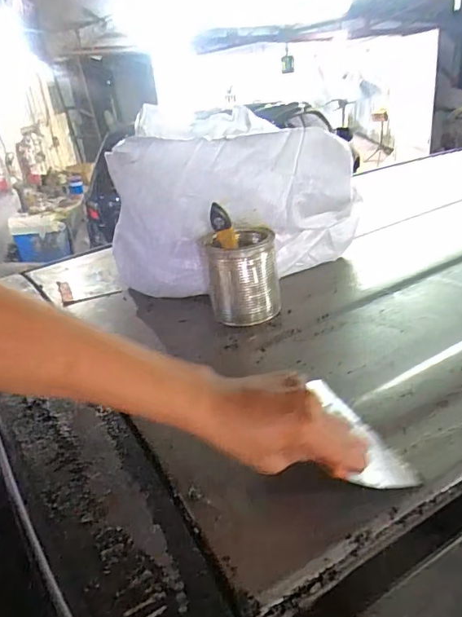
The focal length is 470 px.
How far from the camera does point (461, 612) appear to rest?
1.033ft

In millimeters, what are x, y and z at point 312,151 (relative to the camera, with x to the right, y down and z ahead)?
(106, -205, 625)

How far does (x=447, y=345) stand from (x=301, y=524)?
0.973 feet

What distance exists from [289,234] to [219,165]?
0.485 feet

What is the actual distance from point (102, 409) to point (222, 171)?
333 millimetres

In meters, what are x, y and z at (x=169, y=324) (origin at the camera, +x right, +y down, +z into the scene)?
(-0.091, 0.024, 0.693)

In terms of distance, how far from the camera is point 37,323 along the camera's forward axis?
1.063 feet

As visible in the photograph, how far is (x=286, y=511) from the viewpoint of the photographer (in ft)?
1.264

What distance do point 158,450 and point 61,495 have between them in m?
0.095

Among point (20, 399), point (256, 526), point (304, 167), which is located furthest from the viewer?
point (304, 167)

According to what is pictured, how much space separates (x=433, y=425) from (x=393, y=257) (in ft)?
3.867

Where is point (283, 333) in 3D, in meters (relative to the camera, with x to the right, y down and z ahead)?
(0.070, 0.033, 0.620)

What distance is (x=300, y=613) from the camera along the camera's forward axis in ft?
1.067

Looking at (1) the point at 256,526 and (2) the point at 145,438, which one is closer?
(1) the point at 256,526

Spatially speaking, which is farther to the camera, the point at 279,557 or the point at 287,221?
the point at 287,221

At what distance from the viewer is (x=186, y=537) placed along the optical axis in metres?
0.374

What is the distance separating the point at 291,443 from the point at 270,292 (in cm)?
32.1

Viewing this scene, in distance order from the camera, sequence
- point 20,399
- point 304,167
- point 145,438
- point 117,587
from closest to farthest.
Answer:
1. point 117,587
2. point 145,438
3. point 20,399
4. point 304,167

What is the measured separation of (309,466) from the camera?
41.3 cm

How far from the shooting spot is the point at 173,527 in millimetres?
381

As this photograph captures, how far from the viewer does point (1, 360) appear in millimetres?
319

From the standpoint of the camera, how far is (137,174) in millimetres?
665

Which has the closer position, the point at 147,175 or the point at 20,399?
the point at 20,399
